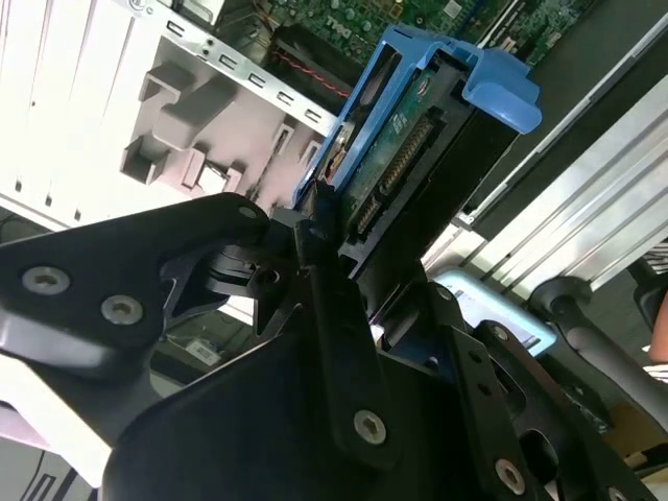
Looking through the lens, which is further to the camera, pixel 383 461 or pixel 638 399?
pixel 638 399

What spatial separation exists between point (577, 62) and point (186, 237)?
0.358 meters

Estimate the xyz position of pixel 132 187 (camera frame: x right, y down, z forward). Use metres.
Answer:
(-0.259, -0.079, 0.534)

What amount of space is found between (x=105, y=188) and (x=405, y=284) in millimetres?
525

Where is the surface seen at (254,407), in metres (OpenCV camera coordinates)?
(-0.013, 0.026, 0.066)

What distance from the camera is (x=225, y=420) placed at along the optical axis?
0.205 ft

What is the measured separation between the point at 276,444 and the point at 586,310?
0.629m

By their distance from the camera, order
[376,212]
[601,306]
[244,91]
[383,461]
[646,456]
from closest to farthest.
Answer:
[383,461] < [376,212] < [244,91] < [601,306] < [646,456]

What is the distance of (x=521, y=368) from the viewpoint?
0.350ft

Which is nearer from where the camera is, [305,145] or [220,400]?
[220,400]

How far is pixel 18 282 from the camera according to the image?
0.065 meters

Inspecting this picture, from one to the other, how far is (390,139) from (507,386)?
79 millimetres

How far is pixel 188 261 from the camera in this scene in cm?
9.2

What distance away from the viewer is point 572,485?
0.275ft

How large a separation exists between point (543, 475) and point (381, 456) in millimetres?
54

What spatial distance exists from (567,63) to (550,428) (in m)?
0.348

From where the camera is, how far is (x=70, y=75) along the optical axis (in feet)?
1.503

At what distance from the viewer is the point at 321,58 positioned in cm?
33.0

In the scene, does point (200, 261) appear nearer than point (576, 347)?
Yes

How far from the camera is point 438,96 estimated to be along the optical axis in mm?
109

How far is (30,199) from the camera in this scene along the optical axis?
557 mm

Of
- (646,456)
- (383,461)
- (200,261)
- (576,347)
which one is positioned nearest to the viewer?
(383,461)

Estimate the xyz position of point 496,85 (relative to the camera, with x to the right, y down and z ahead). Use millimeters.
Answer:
(40, -39, 99)
